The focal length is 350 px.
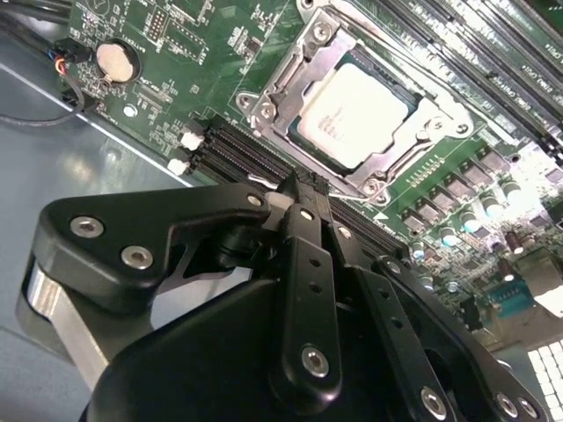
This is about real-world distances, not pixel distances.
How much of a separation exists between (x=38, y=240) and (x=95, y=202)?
1.4cm

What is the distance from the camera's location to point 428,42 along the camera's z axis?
0.148 meters

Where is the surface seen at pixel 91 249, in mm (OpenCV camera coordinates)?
(-36, 8, 66)

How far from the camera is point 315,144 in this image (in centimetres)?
18.2

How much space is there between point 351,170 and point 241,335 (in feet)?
0.444

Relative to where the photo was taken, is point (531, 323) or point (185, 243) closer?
point (185, 243)

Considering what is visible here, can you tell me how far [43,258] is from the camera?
0.218 ft

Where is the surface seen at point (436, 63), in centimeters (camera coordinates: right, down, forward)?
(6.9, -6.4, 15.3)

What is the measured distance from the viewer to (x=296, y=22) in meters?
0.156

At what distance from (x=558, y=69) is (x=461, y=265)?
0.396ft

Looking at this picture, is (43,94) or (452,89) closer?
(452,89)

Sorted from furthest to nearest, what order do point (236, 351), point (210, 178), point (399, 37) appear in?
point (210, 178) > point (399, 37) > point (236, 351)

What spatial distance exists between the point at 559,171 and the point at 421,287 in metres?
0.118

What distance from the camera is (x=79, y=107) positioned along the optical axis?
0.187 meters

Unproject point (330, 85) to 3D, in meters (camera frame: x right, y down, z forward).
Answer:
(0.024, -0.058, 0.162)

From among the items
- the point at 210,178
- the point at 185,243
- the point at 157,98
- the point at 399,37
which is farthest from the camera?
the point at 210,178

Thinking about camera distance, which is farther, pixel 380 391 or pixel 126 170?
pixel 126 170

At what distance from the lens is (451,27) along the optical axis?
143mm

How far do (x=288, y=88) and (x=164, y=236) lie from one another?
4.51 inches

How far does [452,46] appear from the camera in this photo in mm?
147

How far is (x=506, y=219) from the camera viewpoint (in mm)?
193

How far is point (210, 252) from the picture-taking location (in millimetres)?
106

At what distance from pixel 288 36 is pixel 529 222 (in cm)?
16.3
